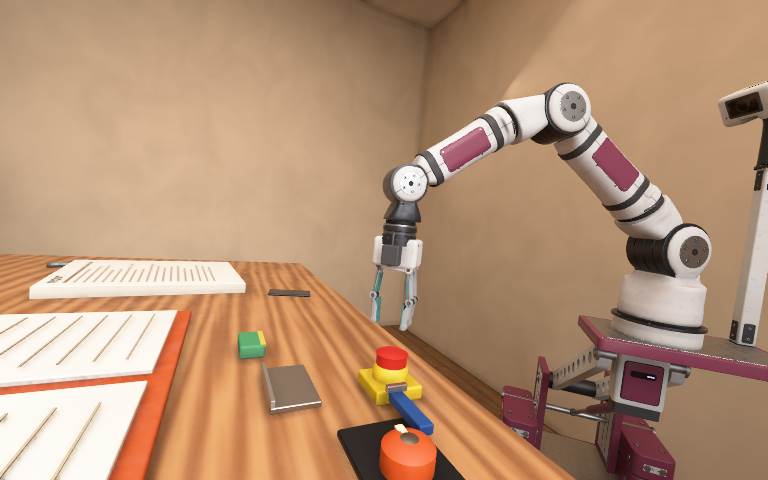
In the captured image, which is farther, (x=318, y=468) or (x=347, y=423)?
(x=347, y=423)

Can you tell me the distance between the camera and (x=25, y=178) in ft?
7.181

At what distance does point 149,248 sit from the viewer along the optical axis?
8.253ft

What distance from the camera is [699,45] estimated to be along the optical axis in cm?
140.5

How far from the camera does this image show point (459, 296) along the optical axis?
8.833 ft

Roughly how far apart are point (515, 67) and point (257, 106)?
1.977 meters

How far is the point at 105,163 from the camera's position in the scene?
2.356m

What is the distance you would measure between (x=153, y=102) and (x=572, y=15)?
9.235ft

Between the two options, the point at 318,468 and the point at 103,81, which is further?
the point at 103,81

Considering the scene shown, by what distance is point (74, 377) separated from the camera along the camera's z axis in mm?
514

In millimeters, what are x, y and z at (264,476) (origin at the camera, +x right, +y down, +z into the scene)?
(-139, 275, 392)

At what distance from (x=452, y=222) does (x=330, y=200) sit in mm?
1111

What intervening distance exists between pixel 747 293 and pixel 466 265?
190.5cm

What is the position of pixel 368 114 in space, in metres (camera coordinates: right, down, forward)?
(-0.145, -1.172, 3.148)

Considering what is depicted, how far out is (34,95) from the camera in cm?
216.9

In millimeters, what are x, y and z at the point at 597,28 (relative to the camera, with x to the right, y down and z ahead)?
(1143, -1132, 1804)

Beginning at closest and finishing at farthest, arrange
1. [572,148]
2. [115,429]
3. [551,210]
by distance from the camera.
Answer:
[115,429] → [572,148] → [551,210]

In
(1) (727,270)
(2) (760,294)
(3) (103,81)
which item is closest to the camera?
(2) (760,294)

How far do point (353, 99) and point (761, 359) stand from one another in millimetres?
3024

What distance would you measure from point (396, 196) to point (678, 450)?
5.612 feet

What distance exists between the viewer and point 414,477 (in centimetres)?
38.1

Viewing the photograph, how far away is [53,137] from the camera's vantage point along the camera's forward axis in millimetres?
2227

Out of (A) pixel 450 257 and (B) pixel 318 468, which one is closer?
(B) pixel 318 468
